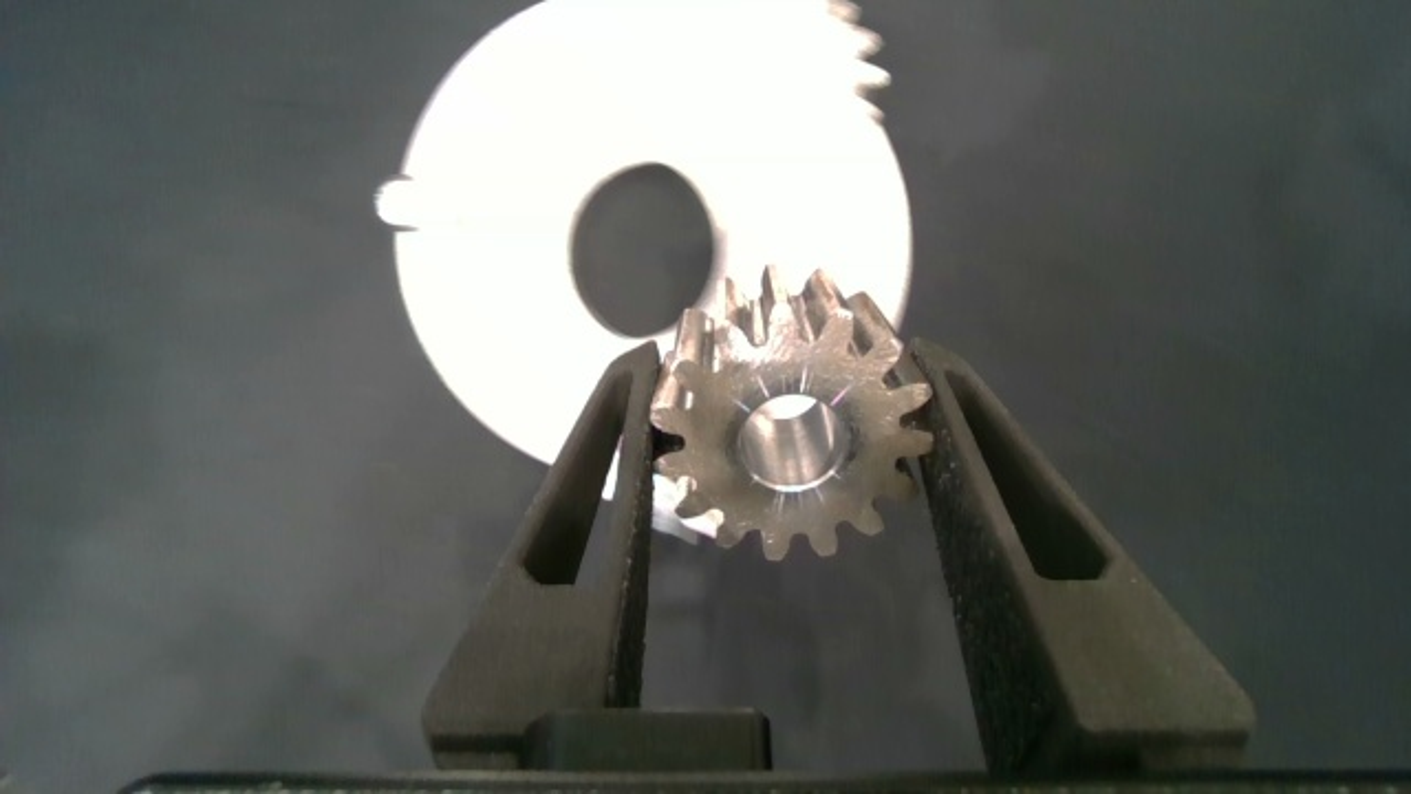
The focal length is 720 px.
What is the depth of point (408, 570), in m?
0.236
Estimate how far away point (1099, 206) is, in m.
0.190
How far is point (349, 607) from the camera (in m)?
0.242
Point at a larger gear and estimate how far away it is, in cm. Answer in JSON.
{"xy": [781, 406], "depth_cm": 11.0}
